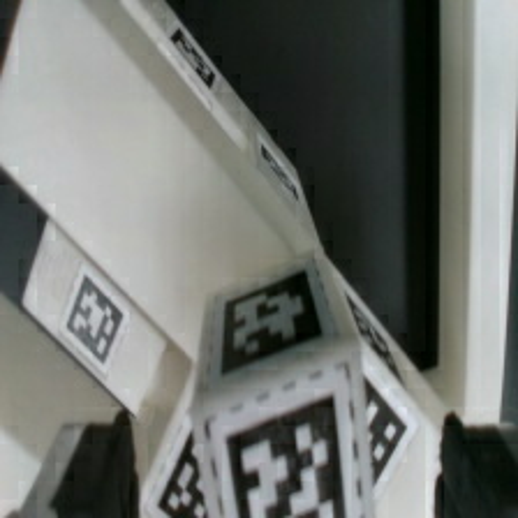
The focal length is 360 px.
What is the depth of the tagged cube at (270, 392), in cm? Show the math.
Physical span: about 3.0 cm
Edges: (196, 399), (362, 385)
Span in pixels = sqrt((362 - 196)^2 + (399 - 385)^2) = 167 px
Depth = focal length * physical span / span in pixels = 360 * 3.0 / 167 = 6.5 cm
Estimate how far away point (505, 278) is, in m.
0.180
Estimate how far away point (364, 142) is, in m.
0.193
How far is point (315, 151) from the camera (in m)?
0.192
